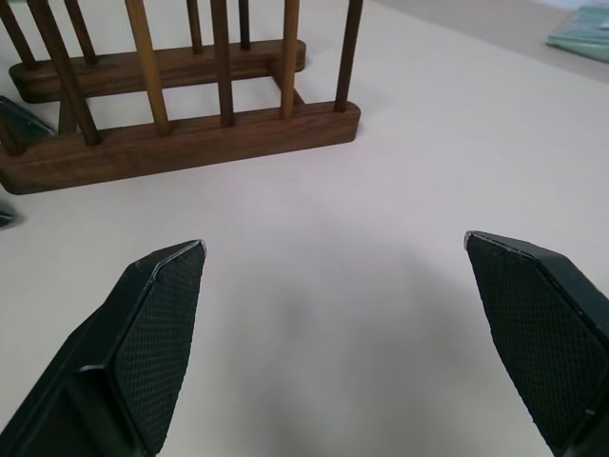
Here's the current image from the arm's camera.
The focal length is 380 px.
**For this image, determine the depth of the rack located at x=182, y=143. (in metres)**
0.212 m

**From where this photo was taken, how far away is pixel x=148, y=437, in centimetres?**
6.6 cm

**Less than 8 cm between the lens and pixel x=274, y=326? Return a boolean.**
false

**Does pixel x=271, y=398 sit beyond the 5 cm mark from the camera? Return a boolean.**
true

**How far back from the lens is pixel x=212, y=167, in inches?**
8.9 in

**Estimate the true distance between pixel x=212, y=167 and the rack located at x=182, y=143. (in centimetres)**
2.3 cm

